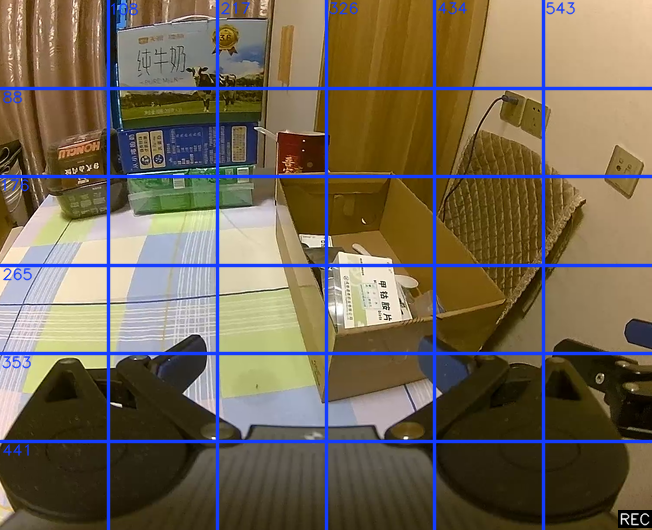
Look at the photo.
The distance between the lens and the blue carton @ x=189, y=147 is 545 mm.
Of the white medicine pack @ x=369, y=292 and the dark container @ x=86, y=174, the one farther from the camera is the dark container.
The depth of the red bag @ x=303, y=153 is 590 mm.
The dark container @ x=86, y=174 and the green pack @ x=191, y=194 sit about 235 mm from each other.
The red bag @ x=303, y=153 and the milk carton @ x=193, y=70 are 260 mm apart.
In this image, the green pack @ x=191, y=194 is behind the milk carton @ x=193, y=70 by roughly 148 mm.
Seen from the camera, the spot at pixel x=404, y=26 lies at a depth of 660 mm.
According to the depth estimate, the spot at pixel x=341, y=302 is 345 mm from the camera.
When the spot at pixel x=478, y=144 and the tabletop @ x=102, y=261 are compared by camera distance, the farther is the spot at pixel x=478, y=144.
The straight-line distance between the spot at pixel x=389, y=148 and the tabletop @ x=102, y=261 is 791 mm.
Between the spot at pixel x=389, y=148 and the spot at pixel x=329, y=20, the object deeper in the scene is the spot at pixel x=389, y=148.
